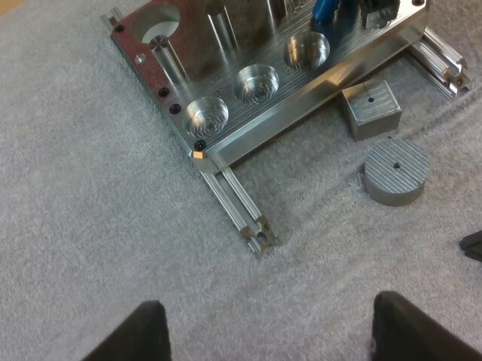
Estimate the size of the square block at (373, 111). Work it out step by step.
Physical size: about 4.7 cm
Edges: (364, 83), (380, 133)
Size in pixels = sqrt((380 - 364)^2 + (133 - 83)^2) = 52 px
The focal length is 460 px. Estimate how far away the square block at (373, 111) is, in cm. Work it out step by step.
Distance from the camera = focal length * physical size / size in pixels = 460 * 4.7 / 52 = 41.6 cm
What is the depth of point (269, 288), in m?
0.382
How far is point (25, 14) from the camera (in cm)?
57.3
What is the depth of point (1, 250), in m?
0.446
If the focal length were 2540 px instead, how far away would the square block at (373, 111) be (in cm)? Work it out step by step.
Distance from the camera = focal length * physical size / size in pixels = 2540 * 4.7 / 52 = 229.6 cm
